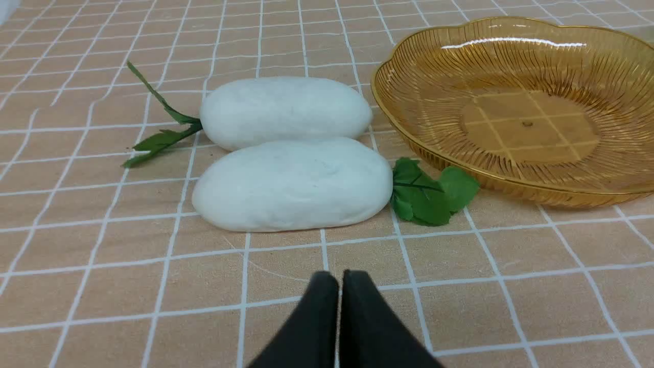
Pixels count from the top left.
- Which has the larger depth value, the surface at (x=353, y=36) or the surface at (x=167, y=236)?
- the surface at (x=353, y=36)
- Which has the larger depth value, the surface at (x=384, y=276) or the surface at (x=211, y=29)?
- the surface at (x=211, y=29)
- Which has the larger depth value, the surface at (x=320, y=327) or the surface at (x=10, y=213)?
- the surface at (x=10, y=213)
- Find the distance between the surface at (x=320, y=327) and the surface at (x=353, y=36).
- approximately 463 millimeters
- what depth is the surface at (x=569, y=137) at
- approximately 355 millimeters
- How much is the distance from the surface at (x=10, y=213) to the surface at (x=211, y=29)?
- approximately 308 millimeters
